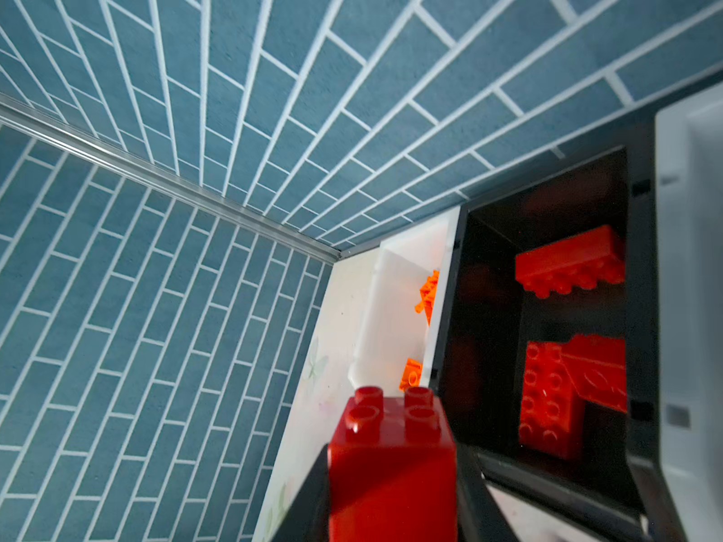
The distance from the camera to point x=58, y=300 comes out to 22 inches.
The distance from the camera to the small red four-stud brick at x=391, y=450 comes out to 3 inches.
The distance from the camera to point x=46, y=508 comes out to 20 inches.
